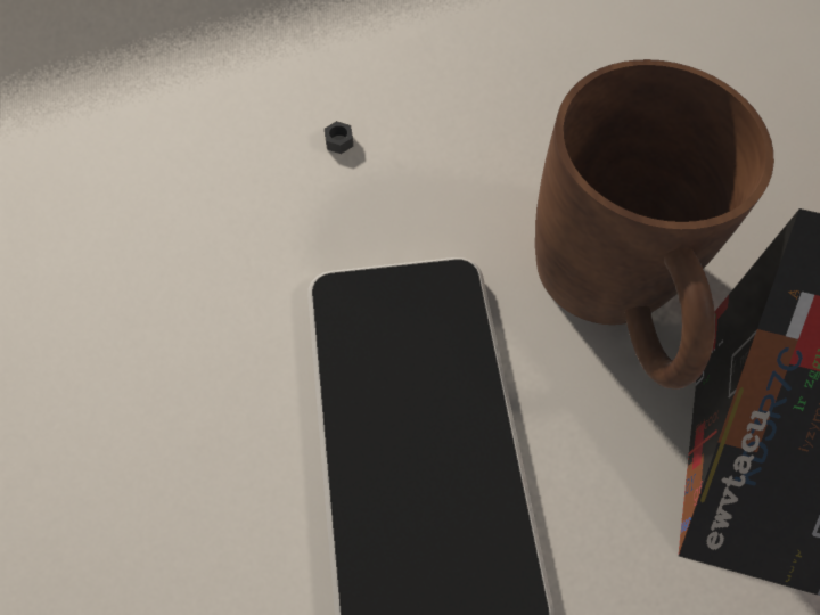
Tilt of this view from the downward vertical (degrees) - 28°
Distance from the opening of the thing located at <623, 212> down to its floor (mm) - 79 millimetres
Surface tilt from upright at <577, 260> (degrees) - 3°
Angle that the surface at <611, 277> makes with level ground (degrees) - 87°
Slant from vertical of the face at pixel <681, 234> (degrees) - 2°
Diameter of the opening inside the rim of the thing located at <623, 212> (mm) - 68 millimetres
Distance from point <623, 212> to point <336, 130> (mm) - 163 millimetres
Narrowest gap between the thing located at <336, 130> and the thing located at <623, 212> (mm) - 96 millimetres
